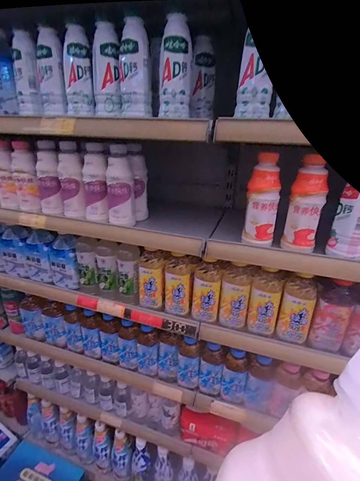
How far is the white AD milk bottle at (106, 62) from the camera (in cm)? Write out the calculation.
Edge pixels: (104, 20), (108, 117)
Actual size: about 20.3 cm
Apparent size = sqrt((108 - 104)^2 + (117 - 20)^2) = 97 px
Focal length: about 260 px
Distance = focal length * actual size / apparent size = 260 * 20.3 / 97 = 54.4 cm
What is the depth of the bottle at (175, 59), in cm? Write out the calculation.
Edge pixels: (177, 12), (173, 118)
Actual size: about 20.8 cm
Apparent size = sqrt((177 - 173)^2 + (118 - 12)^2) = 106 px
Distance = focal length * actual size / apparent size = 260 * 20.8 / 106 = 51.0 cm
